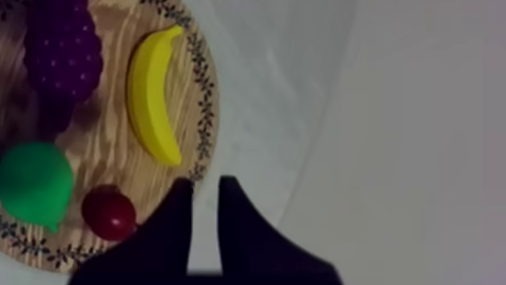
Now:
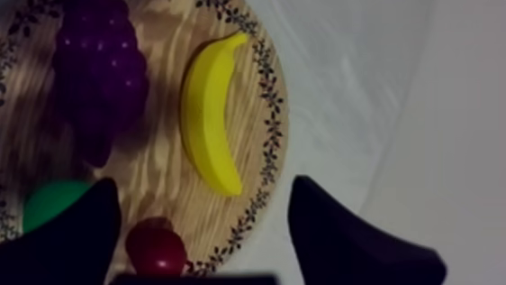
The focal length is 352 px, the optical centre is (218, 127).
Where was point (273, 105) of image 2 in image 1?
[205, 89]
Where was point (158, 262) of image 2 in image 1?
[110, 220]
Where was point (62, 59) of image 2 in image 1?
[34, 37]
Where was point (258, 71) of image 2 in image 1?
[192, 59]
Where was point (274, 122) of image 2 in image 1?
[206, 103]
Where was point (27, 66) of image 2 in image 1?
[2, 45]
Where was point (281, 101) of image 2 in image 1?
[212, 85]
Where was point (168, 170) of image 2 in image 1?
[117, 142]
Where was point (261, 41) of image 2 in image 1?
[194, 33]
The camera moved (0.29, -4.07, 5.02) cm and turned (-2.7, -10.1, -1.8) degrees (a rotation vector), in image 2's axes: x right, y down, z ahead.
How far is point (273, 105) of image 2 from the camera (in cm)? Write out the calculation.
In image 1: (205, 89)
Lens distortion: small
Corrected for the turn = (205, 89) rotated by (2.7, 10.1, 1.8) degrees = (269, 72)
Shift in y = 72 − 105 = -33 px
Pixels from centre = 72 − 127 = -55 px
Depth = (focal length × move down − pixels from centre × move ahead) ÷ shift = (352 × (-4.07) − (-55) × 5.02) ÷ (-33) = (-1432.64 − (-276.1)) ÷ (-33) = -1156.54 ÷ (-33) = 35.0 cm
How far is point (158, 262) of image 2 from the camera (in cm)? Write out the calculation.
In image 1: (110, 220)
Lens distortion: too large to triangulate
Depth ≈ 26.0 cm
